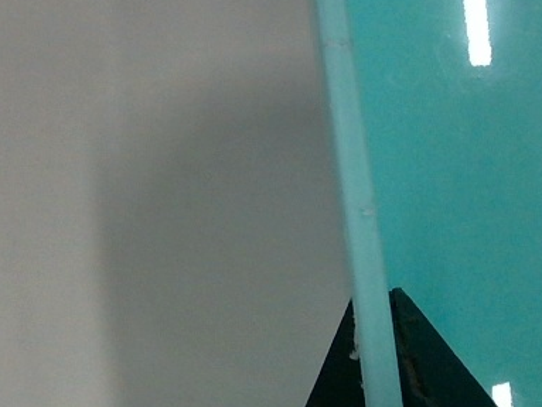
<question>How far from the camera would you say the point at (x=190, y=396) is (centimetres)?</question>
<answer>21.2 centimetres</answer>
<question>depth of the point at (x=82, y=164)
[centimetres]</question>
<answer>23.3 centimetres</answer>
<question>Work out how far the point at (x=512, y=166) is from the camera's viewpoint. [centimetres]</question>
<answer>16.7 centimetres</answer>
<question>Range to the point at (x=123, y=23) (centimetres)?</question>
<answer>24.5 centimetres</answer>
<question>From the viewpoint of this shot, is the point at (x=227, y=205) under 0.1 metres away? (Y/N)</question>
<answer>N</answer>
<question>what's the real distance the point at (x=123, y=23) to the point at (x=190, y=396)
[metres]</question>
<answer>0.153 metres</answer>
